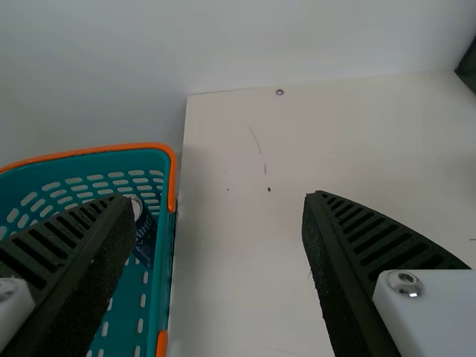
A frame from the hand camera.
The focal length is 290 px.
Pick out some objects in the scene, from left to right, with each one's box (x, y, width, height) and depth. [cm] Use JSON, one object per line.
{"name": "black object", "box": [0, 195, 135, 162], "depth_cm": 7.9}
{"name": "teal plastic basket", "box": [0, 143, 176, 214], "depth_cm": 44.0}
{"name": "dark blue can", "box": [124, 194, 34, 74], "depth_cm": 40.0}

